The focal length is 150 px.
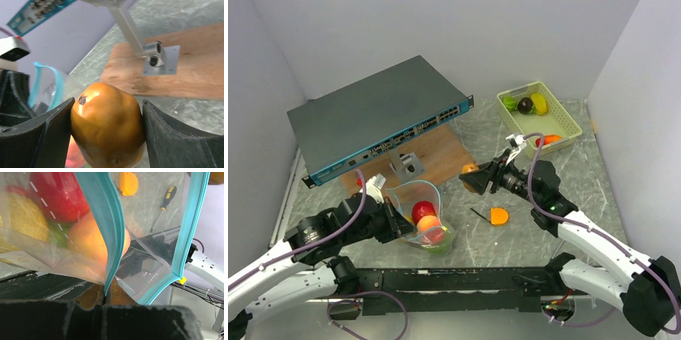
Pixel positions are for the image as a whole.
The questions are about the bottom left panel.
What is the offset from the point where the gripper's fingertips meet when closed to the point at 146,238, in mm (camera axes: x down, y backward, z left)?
(-81, -387, -125)

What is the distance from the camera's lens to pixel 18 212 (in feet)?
0.58

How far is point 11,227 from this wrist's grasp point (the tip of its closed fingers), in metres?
0.13

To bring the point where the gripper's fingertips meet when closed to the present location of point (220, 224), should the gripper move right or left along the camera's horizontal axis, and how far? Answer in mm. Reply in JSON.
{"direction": "right", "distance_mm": 460}

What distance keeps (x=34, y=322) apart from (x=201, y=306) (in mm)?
918

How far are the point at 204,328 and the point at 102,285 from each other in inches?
36.37

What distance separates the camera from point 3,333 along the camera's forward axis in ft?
0.10

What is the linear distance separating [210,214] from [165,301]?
508mm

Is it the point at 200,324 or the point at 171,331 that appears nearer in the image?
the point at 171,331

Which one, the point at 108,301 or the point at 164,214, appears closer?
the point at 108,301

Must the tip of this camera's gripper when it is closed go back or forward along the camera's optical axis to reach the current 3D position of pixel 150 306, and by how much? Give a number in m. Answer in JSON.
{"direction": "back", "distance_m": 0.116}

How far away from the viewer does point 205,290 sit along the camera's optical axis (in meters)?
0.73

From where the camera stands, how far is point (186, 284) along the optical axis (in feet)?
2.56

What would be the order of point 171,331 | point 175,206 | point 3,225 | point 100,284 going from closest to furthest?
point 171,331
point 100,284
point 3,225
point 175,206

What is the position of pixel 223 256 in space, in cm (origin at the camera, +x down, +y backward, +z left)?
(0.4, -64.2, -48.6)

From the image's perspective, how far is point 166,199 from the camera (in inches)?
22.19

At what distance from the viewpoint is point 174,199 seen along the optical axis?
62.9 cm

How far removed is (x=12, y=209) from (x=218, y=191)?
72.0cm

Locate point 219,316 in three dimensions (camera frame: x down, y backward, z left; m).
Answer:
(0.290, -0.710, -0.517)

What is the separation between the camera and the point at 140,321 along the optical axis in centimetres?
3.1

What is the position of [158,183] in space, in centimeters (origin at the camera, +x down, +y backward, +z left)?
(-24.9, -51.2, -16.0)

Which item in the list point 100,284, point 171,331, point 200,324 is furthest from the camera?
point 200,324

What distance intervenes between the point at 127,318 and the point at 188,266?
0.48 m

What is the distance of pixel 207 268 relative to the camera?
44.0 centimetres

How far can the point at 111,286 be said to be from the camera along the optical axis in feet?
0.34

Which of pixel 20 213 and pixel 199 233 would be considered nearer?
pixel 20 213
